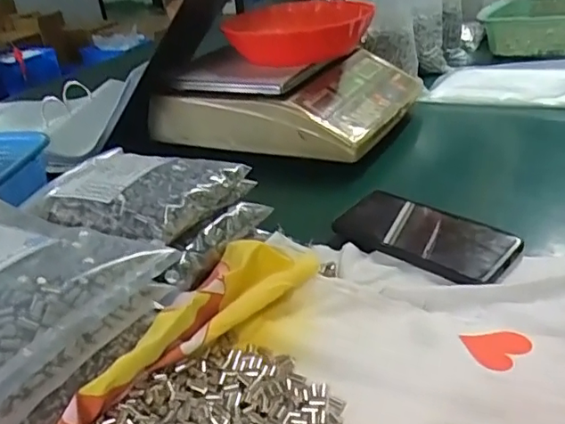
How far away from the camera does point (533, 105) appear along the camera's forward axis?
30.91 inches

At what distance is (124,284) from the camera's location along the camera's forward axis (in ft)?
1.230

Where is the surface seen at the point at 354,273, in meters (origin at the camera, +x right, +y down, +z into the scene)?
(0.064, 0.054, 0.501)

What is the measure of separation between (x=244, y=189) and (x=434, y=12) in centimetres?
63.9

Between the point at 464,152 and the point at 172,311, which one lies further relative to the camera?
the point at 464,152

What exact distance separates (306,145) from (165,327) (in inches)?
13.90

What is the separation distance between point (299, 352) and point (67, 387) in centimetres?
16.0

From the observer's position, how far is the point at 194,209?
0.460 meters

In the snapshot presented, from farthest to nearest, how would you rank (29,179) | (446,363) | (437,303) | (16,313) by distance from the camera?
(29,179) → (437,303) → (446,363) → (16,313)

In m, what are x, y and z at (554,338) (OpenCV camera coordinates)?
(0.190, 0.089, 0.393)

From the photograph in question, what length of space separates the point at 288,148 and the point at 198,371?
36.5cm

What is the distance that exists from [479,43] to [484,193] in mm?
566

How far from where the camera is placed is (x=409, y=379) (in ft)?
1.255

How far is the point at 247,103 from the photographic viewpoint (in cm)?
70.2

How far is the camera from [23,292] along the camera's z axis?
0.340 metres

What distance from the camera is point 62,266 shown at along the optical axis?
14.51 inches

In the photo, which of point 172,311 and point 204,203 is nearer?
point 172,311

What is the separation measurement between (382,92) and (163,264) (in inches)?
19.01

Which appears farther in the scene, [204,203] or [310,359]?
[204,203]

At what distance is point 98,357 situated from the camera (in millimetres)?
380

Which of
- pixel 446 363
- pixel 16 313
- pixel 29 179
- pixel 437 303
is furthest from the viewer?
pixel 29 179

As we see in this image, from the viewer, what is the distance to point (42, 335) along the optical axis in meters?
0.333

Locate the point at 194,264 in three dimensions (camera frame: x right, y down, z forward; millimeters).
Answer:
(-72, 43, 464)
